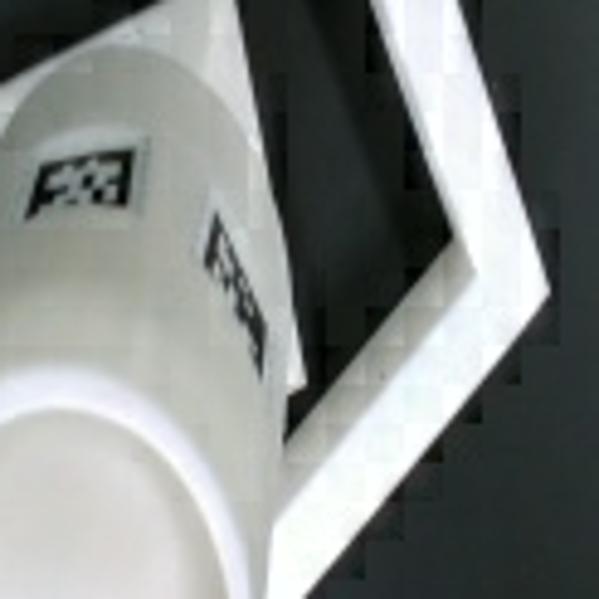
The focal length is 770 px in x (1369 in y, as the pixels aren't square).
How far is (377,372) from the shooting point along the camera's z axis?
0.887ft

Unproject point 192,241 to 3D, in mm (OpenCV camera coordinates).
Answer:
(-21, -6, 155)

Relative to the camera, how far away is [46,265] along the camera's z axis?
0.138 m

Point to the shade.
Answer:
[114, 426]

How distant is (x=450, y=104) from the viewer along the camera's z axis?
0.248m

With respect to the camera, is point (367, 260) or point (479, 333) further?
point (367, 260)

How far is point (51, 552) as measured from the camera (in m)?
0.136

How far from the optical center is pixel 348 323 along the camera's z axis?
28.7 cm

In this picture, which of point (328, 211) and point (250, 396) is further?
point (328, 211)

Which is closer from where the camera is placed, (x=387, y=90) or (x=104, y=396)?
(x=104, y=396)

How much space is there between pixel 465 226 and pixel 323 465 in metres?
0.066

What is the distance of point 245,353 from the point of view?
0.152 metres

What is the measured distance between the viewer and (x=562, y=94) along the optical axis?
281mm

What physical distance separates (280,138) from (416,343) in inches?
2.48

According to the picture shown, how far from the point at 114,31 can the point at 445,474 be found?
0.499 feet

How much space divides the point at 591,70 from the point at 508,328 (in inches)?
2.66

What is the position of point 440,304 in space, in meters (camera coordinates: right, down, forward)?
(0.049, 0.001, 0.264)

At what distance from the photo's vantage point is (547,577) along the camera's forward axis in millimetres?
313
